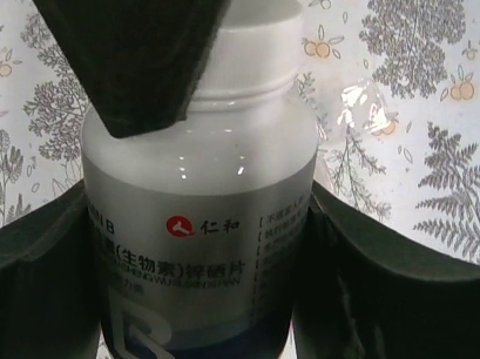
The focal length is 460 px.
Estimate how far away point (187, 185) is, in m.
0.08
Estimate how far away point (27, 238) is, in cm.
8.5
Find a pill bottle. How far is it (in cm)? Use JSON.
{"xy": [203, 168], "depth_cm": 7.9}
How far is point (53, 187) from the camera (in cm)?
25.8
